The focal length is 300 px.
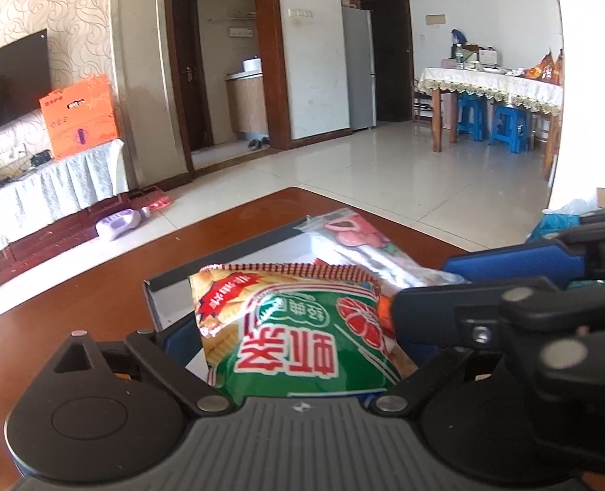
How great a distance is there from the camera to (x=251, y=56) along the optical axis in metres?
3.039

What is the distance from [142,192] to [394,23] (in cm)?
386.8

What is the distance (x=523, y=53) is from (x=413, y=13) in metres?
1.612

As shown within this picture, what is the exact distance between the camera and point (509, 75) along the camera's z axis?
1.479 metres

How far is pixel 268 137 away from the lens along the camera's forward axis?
2822 millimetres

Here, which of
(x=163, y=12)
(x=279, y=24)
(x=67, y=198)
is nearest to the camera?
(x=67, y=198)

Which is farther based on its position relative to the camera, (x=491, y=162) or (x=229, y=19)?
(x=229, y=19)

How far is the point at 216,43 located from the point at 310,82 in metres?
1.363

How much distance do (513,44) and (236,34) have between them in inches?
128.85

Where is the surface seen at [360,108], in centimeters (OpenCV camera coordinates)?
(63.3, -148.9, 295.9)

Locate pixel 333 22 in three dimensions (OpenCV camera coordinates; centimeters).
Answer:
(29.6, -216.6, 229.7)

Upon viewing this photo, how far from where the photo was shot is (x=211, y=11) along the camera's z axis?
8.180ft

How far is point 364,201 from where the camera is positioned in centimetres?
149.7

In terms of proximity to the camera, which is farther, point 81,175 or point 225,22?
point 225,22

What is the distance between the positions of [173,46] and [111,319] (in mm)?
2089

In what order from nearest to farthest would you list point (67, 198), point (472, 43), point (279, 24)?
1. point (67, 198)
2. point (279, 24)
3. point (472, 43)

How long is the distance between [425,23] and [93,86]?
3.913 meters

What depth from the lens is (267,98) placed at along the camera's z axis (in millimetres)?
2442

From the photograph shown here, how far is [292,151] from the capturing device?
2.532m

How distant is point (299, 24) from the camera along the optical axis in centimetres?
211.6

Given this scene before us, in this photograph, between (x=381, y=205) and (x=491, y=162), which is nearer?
(x=381, y=205)

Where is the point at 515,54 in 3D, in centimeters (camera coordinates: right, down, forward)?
(245.3, -219.4, 224.0)

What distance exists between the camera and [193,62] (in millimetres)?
2709
